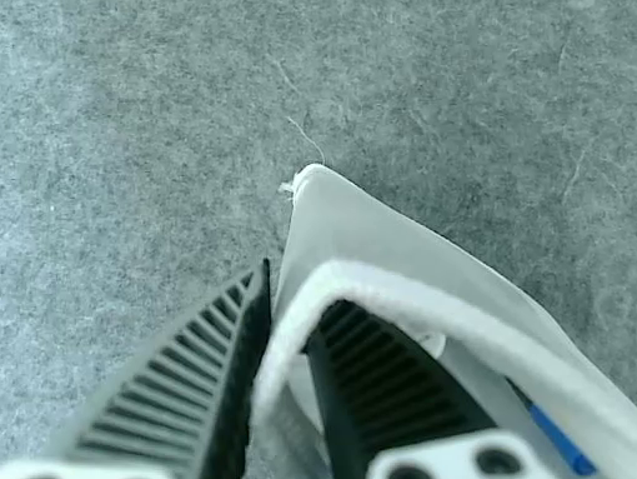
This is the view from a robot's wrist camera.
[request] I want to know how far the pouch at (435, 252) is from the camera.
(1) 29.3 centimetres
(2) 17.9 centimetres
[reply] (1) 29.3 centimetres
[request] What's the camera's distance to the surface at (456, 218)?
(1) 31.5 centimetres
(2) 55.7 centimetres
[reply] (1) 31.5 centimetres
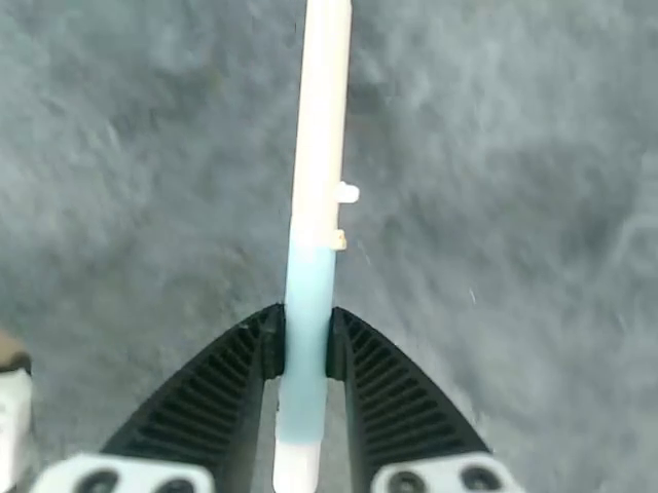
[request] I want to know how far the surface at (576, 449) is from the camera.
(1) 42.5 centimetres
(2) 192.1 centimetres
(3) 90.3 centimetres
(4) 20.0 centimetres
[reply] (4) 20.0 centimetres
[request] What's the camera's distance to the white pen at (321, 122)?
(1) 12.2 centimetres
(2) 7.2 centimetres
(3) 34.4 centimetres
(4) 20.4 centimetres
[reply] (1) 12.2 centimetres
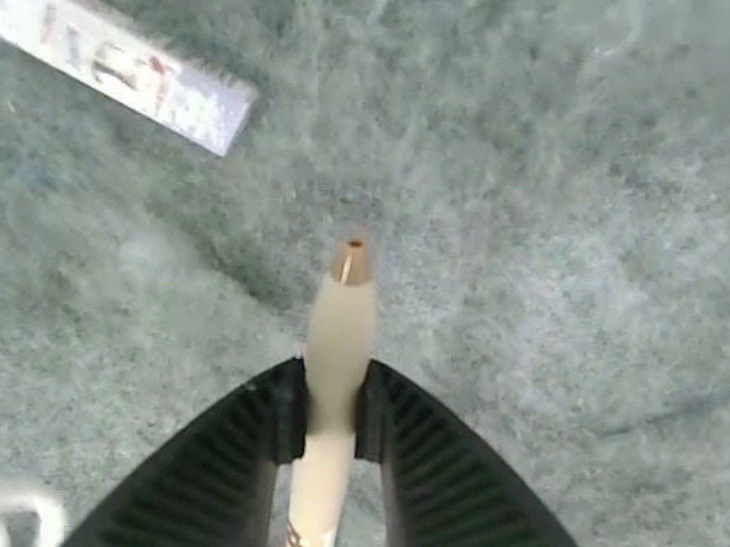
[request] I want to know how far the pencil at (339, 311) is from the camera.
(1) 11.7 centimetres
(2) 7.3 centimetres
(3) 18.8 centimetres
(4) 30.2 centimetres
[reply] (1) 11.7 centimetres
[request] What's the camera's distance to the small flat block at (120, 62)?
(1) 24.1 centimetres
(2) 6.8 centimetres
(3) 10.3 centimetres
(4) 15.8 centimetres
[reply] (4) 15.8 centimetres
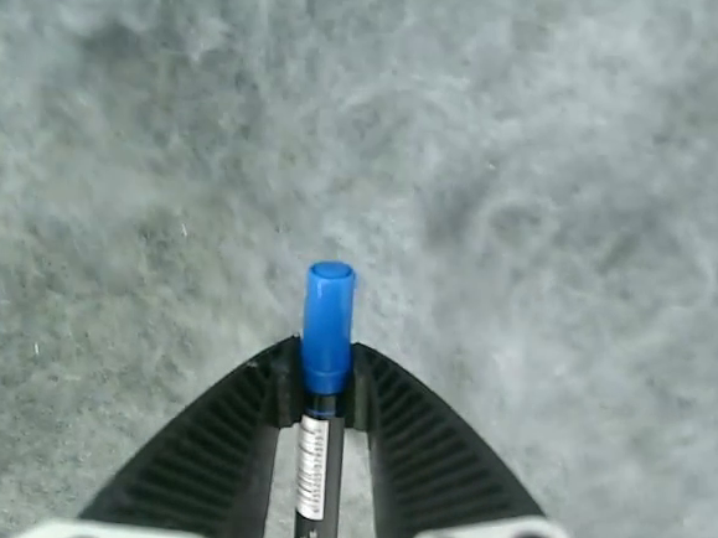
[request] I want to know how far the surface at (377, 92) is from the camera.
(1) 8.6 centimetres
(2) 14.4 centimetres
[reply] (2) 14.4 centimetres
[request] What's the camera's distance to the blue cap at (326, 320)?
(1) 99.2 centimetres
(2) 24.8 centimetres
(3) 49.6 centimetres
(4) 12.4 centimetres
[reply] (4) 12.4 centimetres
